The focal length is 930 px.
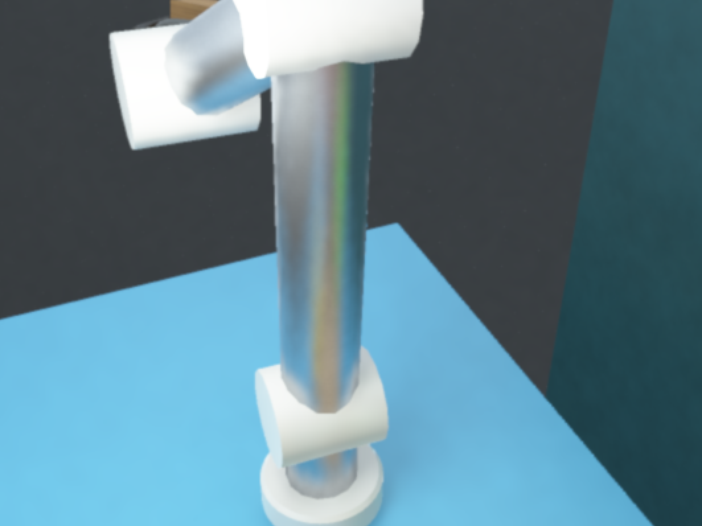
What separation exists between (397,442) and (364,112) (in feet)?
1.431

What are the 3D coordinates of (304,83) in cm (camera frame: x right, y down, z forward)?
(-2.8, -10.9, 56.5)

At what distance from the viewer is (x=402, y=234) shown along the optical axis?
1.222 meters

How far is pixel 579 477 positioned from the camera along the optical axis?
89.0 cm

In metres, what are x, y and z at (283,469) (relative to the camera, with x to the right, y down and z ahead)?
(-0.062, 0.190, 0.856)

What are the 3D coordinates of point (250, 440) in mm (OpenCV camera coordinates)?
(-100, 177, 931)

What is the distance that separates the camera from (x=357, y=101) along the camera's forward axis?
0.580 m

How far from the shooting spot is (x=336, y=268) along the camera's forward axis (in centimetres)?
66.2

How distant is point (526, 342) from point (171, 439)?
1.399 m

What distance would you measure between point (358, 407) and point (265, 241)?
1.792 meters

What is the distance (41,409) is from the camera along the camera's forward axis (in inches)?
38.12

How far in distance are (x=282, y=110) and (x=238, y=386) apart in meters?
0.471

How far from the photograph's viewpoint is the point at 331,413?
76.4cm

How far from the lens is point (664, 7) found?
43.81 inches

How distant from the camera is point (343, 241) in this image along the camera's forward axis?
64.8cm

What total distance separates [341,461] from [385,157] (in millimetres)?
2156

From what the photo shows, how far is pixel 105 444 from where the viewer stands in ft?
3.045

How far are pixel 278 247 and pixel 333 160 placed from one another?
0.103 m
